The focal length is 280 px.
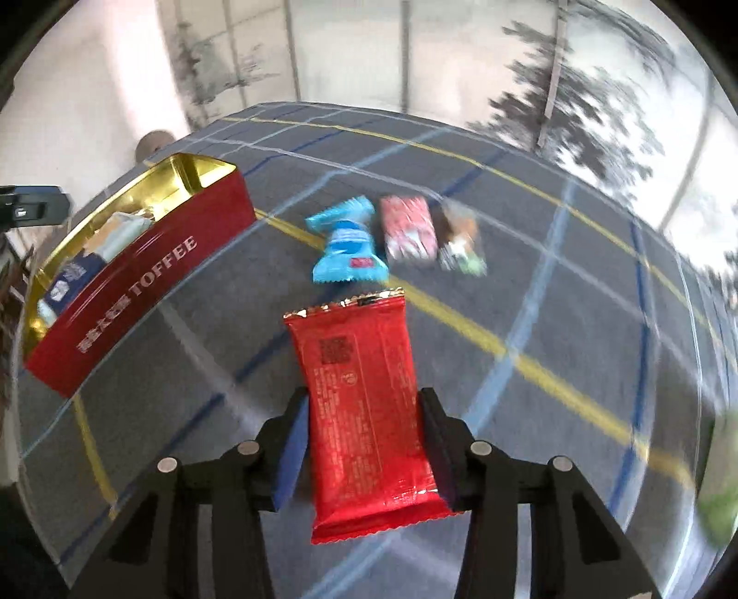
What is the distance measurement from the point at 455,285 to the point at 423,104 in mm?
918

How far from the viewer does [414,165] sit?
10.80 inches

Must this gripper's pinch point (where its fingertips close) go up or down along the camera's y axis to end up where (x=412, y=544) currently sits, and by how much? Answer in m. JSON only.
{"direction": "down", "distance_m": 0.063}

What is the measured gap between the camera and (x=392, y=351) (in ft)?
0.401

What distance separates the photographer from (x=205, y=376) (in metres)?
0.142

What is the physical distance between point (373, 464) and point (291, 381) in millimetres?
64

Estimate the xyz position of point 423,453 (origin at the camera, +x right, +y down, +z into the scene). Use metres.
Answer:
(0.023, 0.052, 0.098)

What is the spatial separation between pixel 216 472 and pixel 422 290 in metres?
0.147

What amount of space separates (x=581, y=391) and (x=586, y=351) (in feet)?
0.100

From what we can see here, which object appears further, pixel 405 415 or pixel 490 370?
pixel 490 370

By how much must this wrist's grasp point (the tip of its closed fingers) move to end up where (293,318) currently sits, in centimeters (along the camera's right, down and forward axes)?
(-3.5, -3.6, 0.6)

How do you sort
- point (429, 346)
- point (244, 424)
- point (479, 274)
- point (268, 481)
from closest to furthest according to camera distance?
point (268, 481) → point (244, 424) → point (429, 346) → point (479, 274)

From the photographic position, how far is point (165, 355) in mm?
151

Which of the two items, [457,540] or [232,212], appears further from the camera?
[232,212]

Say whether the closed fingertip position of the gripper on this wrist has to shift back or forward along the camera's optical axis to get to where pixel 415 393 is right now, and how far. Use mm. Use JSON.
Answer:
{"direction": "back", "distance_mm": 18}

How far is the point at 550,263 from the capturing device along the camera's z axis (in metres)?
0.187

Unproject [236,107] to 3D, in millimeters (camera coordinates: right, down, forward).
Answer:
(-715, -1189, 1144)

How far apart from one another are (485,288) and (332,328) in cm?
10.5

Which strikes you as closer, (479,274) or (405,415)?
(405,415)

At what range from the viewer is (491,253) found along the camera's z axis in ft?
0.627

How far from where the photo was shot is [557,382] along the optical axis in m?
0.133

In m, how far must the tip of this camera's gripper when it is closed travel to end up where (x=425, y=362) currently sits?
0.038

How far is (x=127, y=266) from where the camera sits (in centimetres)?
13.9

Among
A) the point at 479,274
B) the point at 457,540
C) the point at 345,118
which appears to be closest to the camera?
the point at 457,540

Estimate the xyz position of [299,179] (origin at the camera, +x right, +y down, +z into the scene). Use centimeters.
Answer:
(-6.6, -14.3, 26.2)

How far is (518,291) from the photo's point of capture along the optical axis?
170mm

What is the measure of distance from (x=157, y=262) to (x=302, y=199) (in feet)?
0.454
